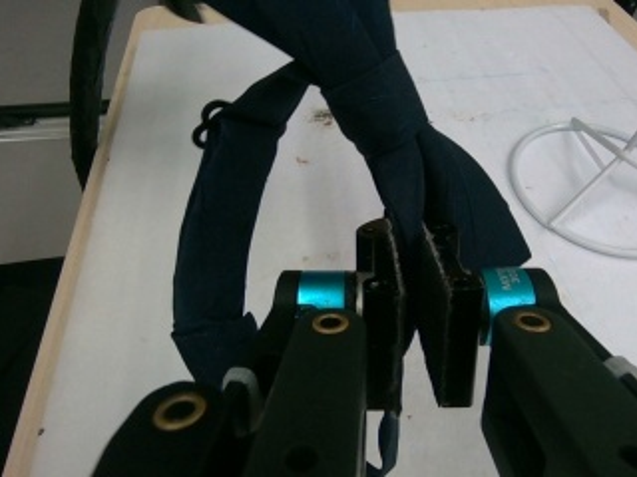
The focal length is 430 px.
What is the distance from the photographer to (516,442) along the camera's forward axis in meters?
0.065

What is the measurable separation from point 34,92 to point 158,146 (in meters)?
1.399

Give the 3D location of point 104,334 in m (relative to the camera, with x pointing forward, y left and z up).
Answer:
(0.258, 0.121, -0.055)

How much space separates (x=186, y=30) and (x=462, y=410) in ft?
1.480

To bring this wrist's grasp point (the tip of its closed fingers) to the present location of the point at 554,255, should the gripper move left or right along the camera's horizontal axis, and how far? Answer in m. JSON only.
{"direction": "right", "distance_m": 0.137}

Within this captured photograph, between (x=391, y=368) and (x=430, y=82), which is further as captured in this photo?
(x=430, y=82)

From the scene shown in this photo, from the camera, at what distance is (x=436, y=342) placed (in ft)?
0.279

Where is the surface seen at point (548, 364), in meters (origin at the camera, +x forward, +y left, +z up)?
(0.058, -0.032, -0.018)

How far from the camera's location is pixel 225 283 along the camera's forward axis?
99 millimetres

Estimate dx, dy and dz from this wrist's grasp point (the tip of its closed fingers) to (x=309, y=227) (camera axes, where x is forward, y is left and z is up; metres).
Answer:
(0.186, 0.025, 0.014)

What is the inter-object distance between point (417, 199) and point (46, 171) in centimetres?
137.0

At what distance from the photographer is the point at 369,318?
8.4 centimetres

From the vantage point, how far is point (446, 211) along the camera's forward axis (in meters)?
0.099

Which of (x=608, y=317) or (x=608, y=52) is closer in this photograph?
(x=608, y=317)

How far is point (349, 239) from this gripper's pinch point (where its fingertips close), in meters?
0.178

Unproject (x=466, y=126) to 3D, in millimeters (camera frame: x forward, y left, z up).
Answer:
(355, -126, 95)

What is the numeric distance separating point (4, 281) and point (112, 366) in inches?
14.96

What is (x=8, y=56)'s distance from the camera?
5.225ft

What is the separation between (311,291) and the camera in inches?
3.41

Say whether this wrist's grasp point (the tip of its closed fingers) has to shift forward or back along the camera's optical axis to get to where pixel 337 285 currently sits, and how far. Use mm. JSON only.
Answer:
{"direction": "back", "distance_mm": 24}

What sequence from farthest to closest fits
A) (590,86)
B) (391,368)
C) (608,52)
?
(608,52) → (590,86) → (391,368)

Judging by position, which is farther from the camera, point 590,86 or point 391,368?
point 590,86

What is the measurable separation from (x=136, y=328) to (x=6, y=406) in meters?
0.196

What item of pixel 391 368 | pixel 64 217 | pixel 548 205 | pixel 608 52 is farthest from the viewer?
pixel 64 217

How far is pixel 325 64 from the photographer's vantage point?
8.7 centimetres

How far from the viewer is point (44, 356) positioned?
0.829ft

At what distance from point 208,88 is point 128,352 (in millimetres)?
252
